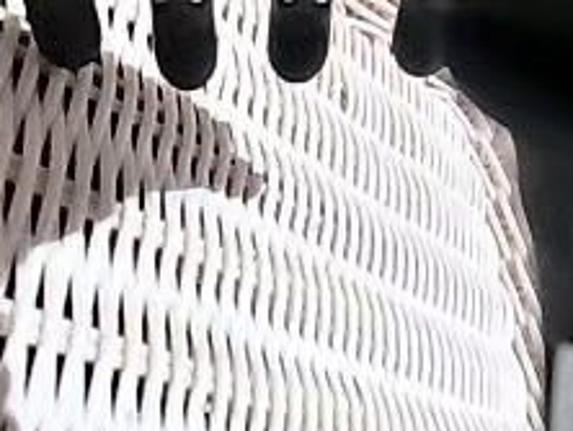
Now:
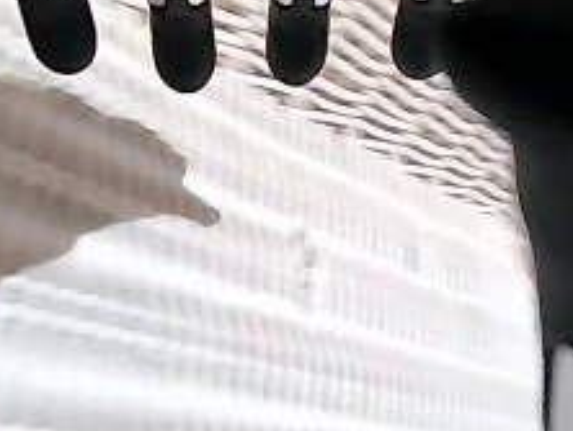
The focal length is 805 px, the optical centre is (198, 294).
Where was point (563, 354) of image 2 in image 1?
on the gripper
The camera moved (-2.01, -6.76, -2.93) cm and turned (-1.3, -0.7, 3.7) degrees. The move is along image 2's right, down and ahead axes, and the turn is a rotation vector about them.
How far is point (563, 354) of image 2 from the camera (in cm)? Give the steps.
In image 1: it moves with the camera, so can't triangulate
Depth by eye ≈ 6.9 cm
